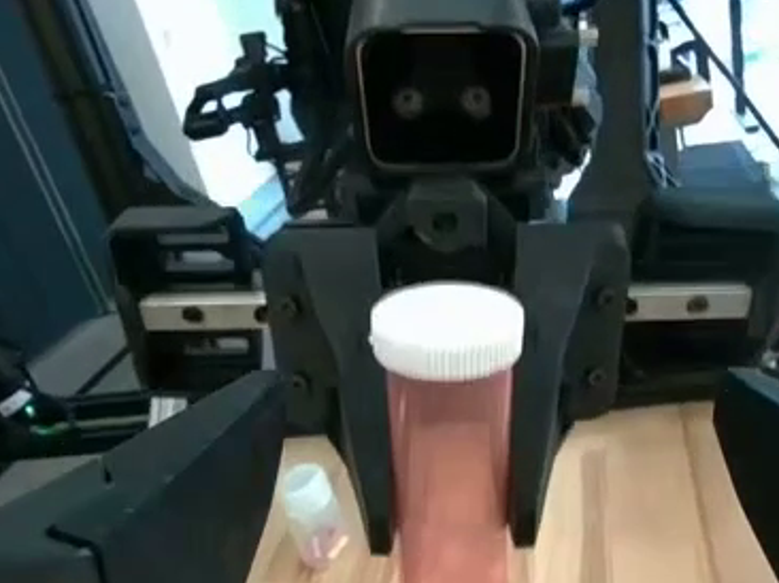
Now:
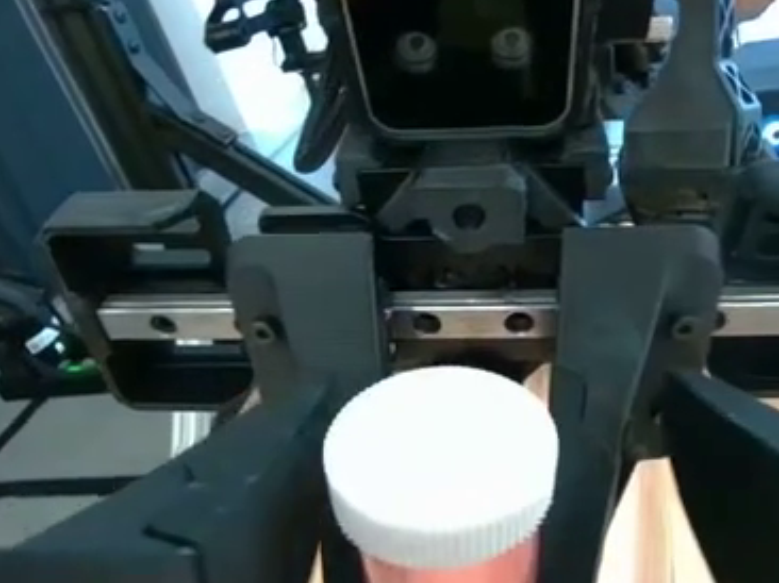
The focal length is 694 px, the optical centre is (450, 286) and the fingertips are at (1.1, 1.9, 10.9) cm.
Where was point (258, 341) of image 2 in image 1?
[283, 314]
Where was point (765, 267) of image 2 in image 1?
[664, 269]
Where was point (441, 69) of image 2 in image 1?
[424, 117]
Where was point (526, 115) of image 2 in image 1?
[486, 154]
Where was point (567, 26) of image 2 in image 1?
[516, 88]
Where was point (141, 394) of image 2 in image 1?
[167, 382]
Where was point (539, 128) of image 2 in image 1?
[496, 164]
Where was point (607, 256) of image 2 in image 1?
[549, 242]
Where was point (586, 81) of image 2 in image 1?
[529, 132]
